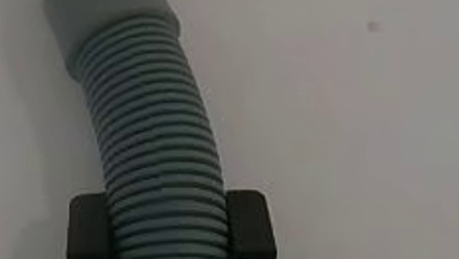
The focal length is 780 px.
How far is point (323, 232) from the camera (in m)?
0.175
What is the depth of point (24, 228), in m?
0.191
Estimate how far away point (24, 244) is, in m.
0.190
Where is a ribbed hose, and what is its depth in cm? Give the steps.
Pixel: (167, 192)
Endpoints: (107, 192), (220, 175)
Size in pixels = sqrt((220 - 107)**2 + (192 - 175)**2) = 114 px
Physical size ~ 2.4 cm
Distance = focal length * physical size / size in pixels = 780 * 2.4 / 114 = 16.4 cm
